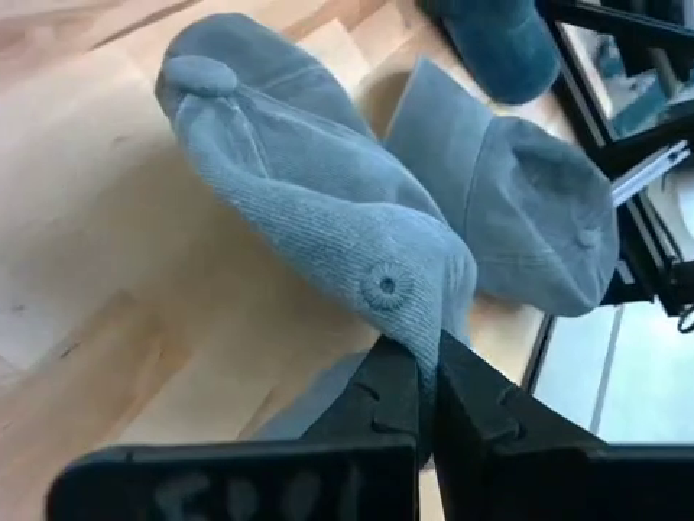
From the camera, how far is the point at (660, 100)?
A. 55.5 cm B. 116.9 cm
A
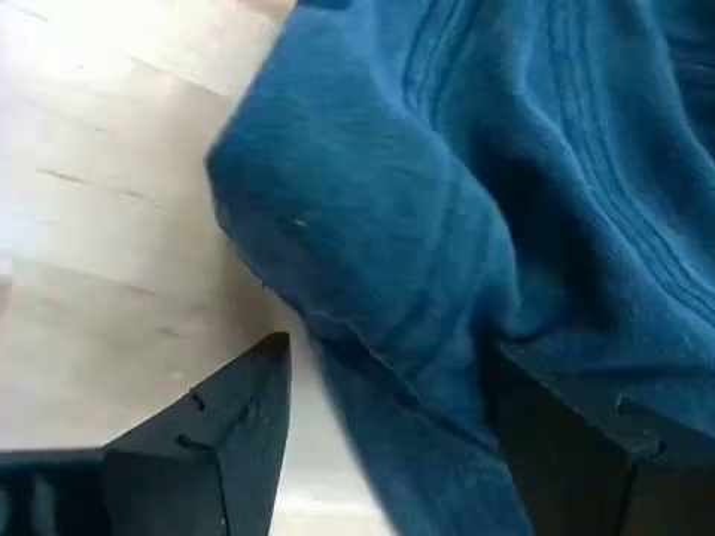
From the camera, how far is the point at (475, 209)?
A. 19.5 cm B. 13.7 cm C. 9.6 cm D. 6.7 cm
C
